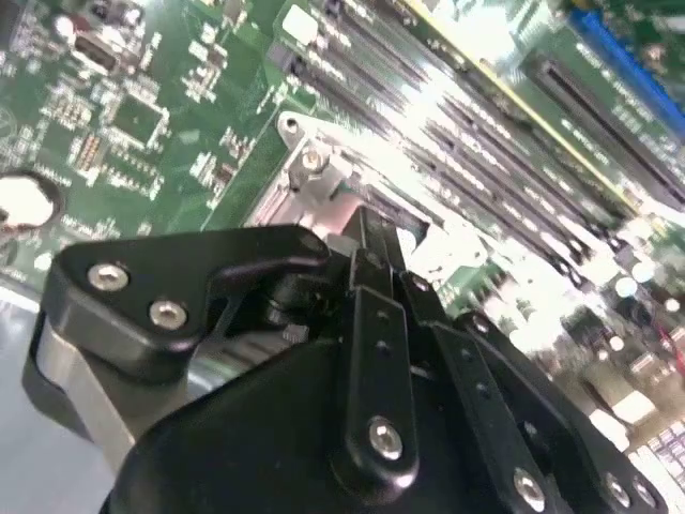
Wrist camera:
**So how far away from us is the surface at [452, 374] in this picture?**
8.5 cm

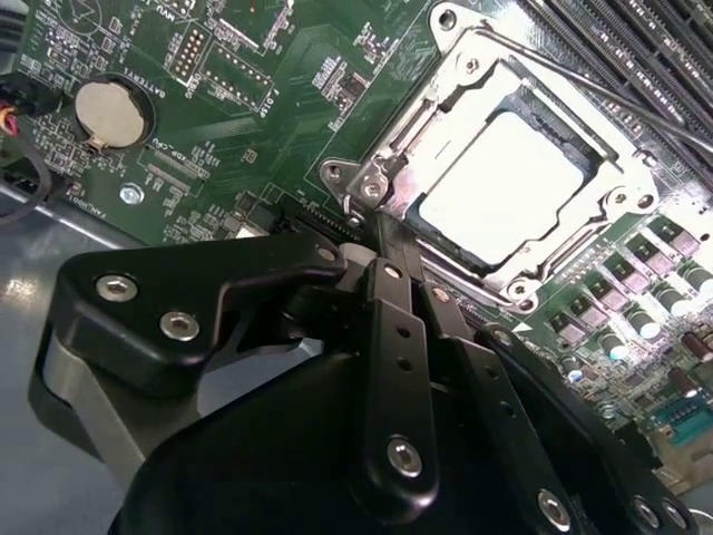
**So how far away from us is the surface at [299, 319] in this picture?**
10.8 cm

